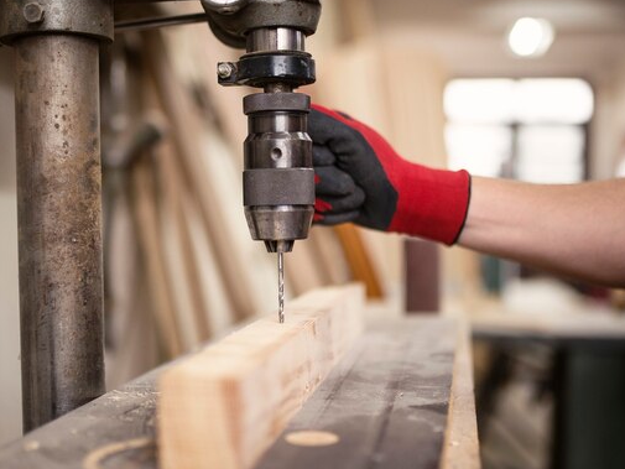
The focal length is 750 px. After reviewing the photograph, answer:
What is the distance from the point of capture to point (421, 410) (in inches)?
30.2

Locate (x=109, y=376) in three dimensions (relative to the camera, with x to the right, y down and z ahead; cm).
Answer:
(-50, 35, 184)

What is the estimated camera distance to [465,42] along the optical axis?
8.64 meters

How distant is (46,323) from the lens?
756 millimetres

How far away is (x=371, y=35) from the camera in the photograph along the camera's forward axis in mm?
5084

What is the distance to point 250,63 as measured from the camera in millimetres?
740

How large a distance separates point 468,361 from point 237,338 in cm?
51

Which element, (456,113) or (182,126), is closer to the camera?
(182,126)

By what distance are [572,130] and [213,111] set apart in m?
9.10

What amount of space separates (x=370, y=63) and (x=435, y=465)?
2539 millimetres

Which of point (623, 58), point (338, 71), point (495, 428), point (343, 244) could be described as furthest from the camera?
point (623, 58)

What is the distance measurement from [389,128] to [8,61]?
2.09 metres

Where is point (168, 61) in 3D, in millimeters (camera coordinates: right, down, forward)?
(-362, -437, 1879)

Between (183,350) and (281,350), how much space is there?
123 cm

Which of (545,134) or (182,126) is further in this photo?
(545,134)

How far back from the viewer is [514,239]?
1236 mm

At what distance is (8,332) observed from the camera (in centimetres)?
119

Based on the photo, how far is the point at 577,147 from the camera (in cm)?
1034

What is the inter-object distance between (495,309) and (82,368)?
2613mm

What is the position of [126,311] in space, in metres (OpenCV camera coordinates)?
(-0.49, 0.20, 1.95)

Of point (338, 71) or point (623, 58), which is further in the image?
point (623, 58)

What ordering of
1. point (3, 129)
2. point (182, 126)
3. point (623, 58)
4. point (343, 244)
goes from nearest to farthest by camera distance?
point (3, 129), point (182, 126), point (343, 244), point (623, 58)

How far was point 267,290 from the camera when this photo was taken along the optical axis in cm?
284
